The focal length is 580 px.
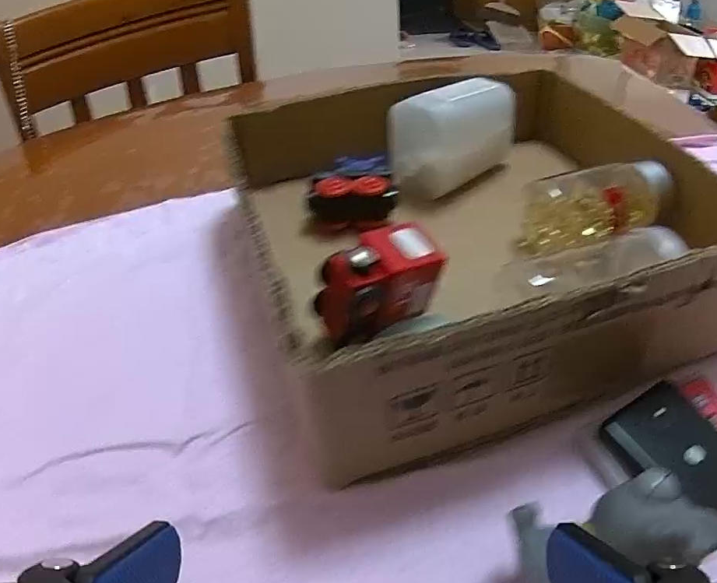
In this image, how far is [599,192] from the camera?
11.57 inches

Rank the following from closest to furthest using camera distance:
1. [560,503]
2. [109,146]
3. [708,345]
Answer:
[560,503] < [708,345] < [109,146]

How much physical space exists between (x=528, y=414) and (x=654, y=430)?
56 mm

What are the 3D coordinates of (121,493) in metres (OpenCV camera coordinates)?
(-0.104, 0.085, 0.228)

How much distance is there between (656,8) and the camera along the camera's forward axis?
2960 millimetres

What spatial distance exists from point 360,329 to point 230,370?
0.076m

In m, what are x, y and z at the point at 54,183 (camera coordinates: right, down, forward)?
(-0.273, -0.108, 0.472)

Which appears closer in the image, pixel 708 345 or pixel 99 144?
pixel 708 345

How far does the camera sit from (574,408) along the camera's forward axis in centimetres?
25.1

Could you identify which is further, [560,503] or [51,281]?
[51,281]

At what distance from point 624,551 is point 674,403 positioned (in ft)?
0.310

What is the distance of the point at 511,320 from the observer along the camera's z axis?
0.193 m

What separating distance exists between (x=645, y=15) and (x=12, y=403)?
141.70 inches

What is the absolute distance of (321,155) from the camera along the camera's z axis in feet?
1.303

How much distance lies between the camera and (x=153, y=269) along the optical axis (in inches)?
13.75

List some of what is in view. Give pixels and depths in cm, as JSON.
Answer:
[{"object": "cardboard box", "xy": [526, 366], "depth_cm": 21.3}, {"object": "white jug", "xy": [453, 127], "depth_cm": 34.3}, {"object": "grey toy elephant", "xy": [651, 514], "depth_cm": 15.6}, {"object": "dark toy car", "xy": [354, 194], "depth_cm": 32.8}, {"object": "red toy truck", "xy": [383, 281], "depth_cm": 23.5}, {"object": "pink cloth", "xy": [98, 374], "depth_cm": 28.3}]

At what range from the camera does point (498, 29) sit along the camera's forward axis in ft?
11.067

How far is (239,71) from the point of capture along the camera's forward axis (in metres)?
0.802
